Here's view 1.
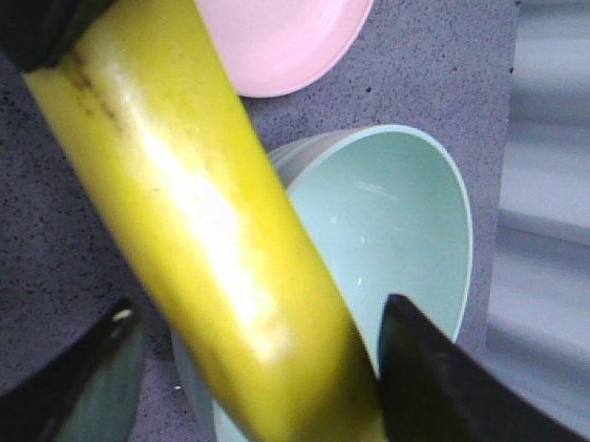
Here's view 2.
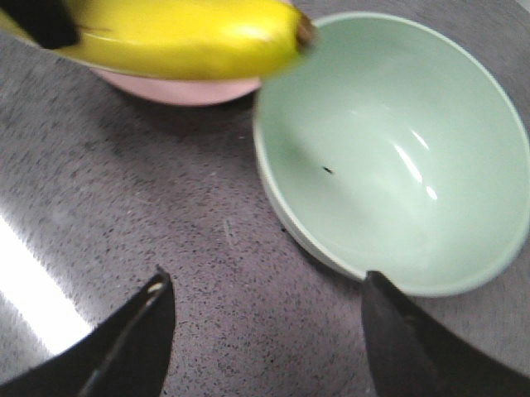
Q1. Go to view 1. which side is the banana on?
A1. left

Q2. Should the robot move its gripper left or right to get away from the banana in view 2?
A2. right

